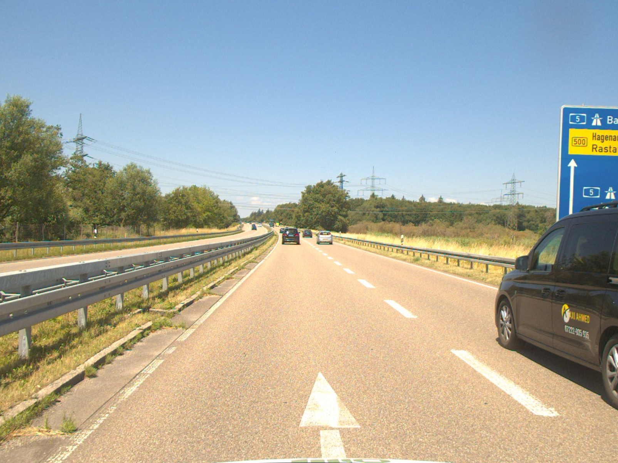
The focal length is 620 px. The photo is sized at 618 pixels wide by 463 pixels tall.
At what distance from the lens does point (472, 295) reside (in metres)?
15.0

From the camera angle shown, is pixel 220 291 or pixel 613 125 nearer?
pixel 220 291

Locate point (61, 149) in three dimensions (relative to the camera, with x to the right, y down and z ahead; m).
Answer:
(-21.88, -6.93, 55.21)

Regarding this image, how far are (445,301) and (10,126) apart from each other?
150ft

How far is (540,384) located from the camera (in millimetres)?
6314

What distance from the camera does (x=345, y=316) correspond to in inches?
427

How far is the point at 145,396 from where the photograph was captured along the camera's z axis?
562cm

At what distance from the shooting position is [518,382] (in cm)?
632

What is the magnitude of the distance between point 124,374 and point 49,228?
56.5m

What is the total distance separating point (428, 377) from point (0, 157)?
48874 mm

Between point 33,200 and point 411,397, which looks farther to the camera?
point 33,200

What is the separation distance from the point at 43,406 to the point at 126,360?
2011mm

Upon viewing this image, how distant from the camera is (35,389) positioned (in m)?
5.41

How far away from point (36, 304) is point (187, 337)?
2.48m

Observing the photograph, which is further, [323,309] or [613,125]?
[613,125]

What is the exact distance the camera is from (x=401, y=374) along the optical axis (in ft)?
21.5

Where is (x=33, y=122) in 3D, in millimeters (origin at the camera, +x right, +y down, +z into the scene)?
(-22673, -8528, 51295)

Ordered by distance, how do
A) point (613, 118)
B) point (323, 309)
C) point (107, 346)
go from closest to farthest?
point (107, 346), point (323, 309), point (613, 118)

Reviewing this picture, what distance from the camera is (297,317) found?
35.4 ft

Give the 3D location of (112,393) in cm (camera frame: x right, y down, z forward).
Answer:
(-183, 144, 584)

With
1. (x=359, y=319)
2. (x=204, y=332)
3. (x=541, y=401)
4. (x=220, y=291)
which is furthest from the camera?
(x=220, y=291)

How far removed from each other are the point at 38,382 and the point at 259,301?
307 inches

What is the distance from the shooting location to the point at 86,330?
27.6 ft
